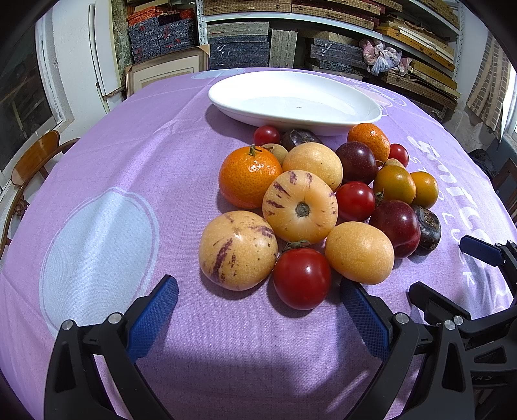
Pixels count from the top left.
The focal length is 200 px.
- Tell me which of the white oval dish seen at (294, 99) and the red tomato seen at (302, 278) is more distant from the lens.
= white oval dish
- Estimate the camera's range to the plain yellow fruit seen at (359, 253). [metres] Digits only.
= 0.088
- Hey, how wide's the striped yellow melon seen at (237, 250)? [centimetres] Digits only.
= 4.0
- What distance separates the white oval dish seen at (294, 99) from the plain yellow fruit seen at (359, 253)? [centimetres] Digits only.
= 29.5
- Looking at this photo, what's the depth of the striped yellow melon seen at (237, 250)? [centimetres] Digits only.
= 9.1
